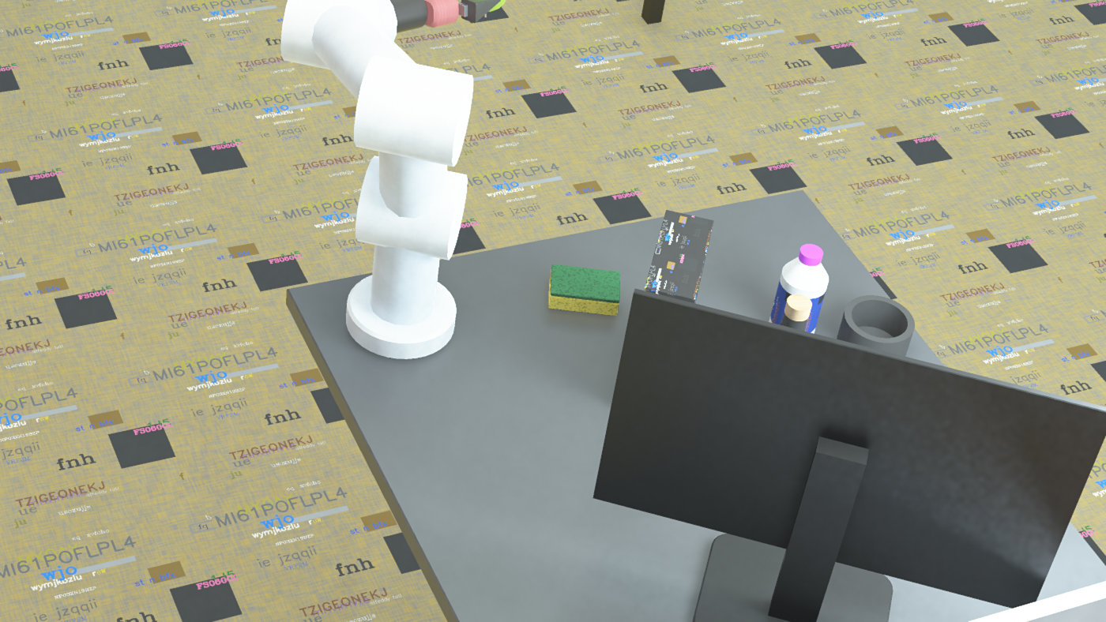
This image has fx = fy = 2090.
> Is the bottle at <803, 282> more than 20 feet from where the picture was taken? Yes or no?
No
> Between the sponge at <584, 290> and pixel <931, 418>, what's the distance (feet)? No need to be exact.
2 feet
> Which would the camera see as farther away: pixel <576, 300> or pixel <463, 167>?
Pixel <463, 167>
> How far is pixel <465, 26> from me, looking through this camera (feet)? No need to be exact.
16 feet
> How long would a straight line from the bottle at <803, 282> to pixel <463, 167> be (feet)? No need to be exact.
6 feet
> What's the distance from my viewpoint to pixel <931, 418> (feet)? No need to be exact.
7 feet
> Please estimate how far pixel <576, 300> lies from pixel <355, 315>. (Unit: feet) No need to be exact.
1 foot
